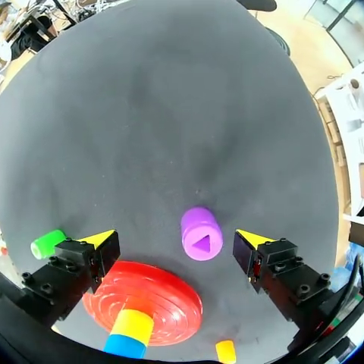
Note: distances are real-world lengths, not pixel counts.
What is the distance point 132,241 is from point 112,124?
0.13 meters

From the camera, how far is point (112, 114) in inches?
6.25

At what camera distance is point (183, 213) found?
160 mm

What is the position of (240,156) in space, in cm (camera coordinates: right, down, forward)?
(5.9, -2.6, 15.5)

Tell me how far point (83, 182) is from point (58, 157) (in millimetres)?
57

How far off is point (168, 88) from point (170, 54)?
0.06 metres

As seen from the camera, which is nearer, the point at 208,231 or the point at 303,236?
the point at 208,231

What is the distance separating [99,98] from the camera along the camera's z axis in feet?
0.52

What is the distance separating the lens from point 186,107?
0.15m

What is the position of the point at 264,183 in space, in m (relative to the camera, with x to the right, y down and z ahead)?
(0.088, 0.003, 0.155)

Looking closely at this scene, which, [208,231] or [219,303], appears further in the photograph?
[219,303]

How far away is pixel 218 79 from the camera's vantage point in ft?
0.50

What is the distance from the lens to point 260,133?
0.502 ft

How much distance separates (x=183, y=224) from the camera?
138 millimetres

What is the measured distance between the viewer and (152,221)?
161mm

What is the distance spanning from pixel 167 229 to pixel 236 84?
17.8cm

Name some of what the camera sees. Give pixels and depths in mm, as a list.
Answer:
- purple cylinder (201, 234): 110 mm
